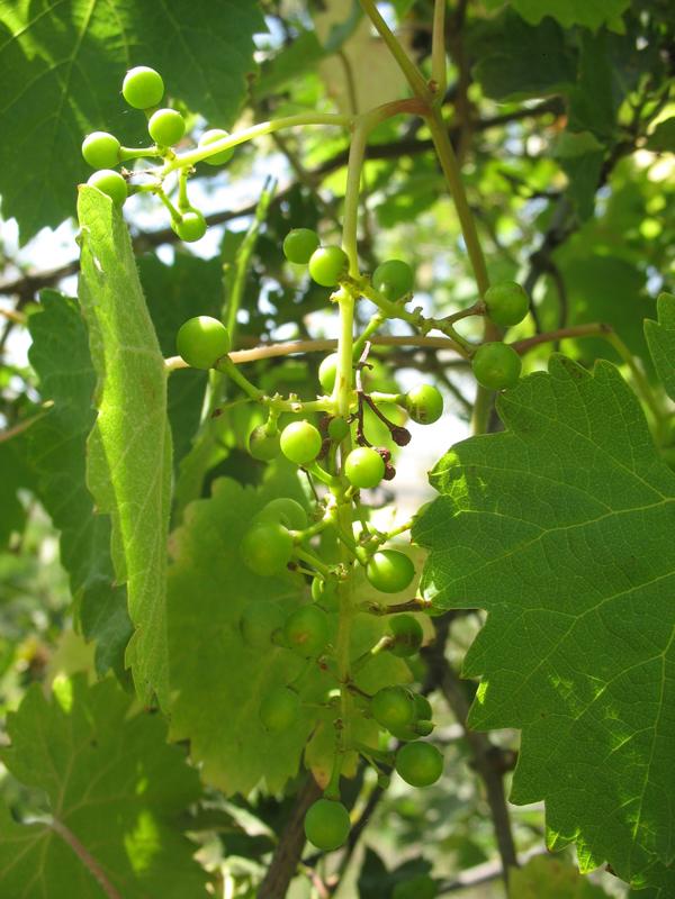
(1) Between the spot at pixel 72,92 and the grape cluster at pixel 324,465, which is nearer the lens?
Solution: The grape cluster at pixel 324,465 is in front.
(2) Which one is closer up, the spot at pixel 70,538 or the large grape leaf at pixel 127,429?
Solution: The large grape leaf at pixel 127,429.
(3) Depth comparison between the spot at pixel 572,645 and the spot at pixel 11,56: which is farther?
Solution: the spot at pixel 11,56
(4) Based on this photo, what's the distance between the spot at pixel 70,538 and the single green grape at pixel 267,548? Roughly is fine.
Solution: I'd say 4 inches.
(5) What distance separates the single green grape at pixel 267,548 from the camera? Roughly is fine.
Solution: The single green grape at pixel 267,548 sits about 11 inches away.
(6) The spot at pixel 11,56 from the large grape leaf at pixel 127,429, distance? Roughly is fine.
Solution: Somewhere around 6 inches.
